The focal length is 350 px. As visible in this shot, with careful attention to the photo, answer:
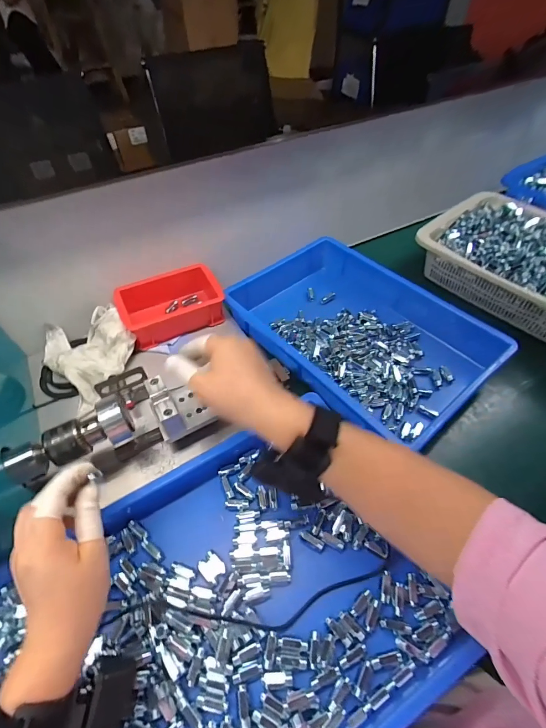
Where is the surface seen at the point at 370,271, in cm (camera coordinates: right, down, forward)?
(16.9, -16.0, 60.6)

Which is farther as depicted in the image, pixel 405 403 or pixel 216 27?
pixel 216 27

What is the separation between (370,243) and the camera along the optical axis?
0.772 m

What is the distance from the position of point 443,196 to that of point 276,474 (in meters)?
0.656

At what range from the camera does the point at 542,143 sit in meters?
0.794

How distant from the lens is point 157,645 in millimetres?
320

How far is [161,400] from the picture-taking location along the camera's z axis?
38.4 centimetres

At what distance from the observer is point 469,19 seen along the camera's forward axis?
1.383 m

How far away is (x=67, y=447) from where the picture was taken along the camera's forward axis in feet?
1.130

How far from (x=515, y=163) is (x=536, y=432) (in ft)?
1.858

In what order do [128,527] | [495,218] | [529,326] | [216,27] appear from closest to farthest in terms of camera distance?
1. [128,527]
2. [529,326]
3. [495,218]
4. [216,27]

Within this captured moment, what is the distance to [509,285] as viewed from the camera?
1.716 feet

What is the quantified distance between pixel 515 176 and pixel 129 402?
81.3cm

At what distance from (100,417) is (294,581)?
0.259m

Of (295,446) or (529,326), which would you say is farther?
(529,326)

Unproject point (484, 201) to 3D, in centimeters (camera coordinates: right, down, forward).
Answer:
(40.3, -30.8, 66.3)

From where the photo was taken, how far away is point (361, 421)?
0.413m

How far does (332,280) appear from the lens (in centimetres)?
64.8

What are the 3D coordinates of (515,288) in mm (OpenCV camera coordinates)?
(361, -111, 518)

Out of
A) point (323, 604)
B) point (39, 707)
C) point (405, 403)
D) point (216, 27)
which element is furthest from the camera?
point (216, 27)

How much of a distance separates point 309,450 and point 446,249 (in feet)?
1.533

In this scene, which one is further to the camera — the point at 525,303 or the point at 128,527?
the point at 525,303

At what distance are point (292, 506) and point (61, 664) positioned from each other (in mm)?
235
